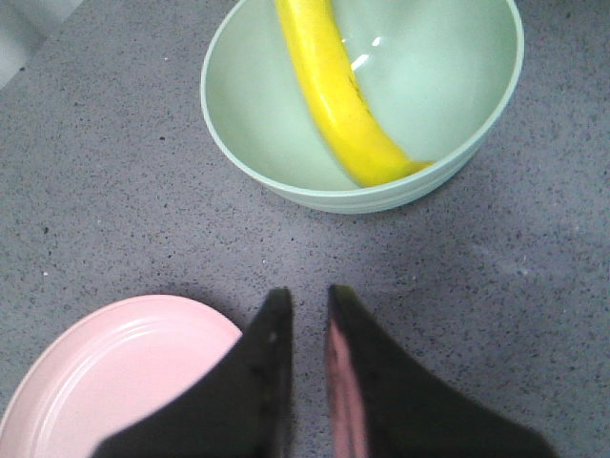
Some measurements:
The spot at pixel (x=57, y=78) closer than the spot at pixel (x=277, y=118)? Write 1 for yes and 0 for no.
0
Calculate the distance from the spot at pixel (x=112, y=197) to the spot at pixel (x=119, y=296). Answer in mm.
90 millimetres
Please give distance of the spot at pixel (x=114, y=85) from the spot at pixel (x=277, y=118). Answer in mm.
202 millimetres
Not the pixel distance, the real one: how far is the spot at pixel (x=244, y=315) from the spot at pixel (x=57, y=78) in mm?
329 millimetres
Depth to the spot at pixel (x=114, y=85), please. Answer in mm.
456 millimetres
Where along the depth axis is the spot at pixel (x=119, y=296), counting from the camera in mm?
356 millimetres
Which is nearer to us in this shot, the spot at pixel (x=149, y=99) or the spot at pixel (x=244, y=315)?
the spot at pixel (x=244, y=315)
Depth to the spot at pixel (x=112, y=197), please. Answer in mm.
398 millimetres
